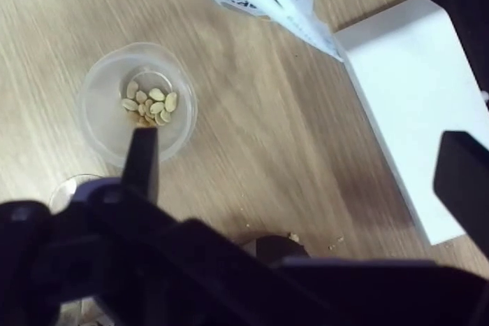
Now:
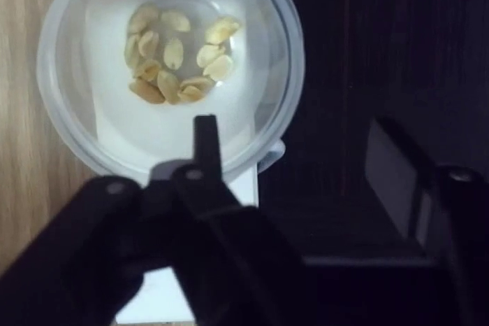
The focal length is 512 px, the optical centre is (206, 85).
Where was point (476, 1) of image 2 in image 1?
out of view
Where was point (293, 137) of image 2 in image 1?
hidden
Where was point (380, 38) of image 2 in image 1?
out of view
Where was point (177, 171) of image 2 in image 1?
on the gripper
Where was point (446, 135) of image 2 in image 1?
out of view
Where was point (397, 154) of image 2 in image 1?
on the gripper
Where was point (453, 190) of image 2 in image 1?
on the gripper
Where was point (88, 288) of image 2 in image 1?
on the gripper
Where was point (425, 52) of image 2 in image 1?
out of view
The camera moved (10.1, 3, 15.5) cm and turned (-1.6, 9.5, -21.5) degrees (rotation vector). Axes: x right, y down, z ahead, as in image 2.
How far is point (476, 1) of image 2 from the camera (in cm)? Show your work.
In image 1: out of view, so can't triangulate
Estimated depth ≈ 104.3 cm
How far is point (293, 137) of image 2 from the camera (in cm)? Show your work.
In image 1: hidden, so can't triangulate
Estimated depth ≈ 109.6 cm
